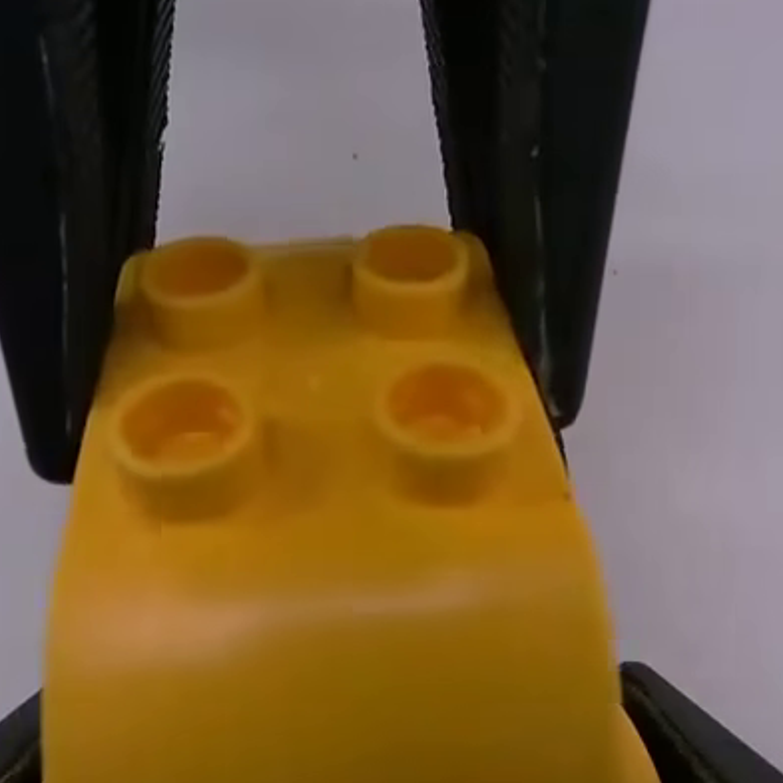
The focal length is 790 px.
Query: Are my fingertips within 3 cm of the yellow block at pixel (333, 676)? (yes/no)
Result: No.
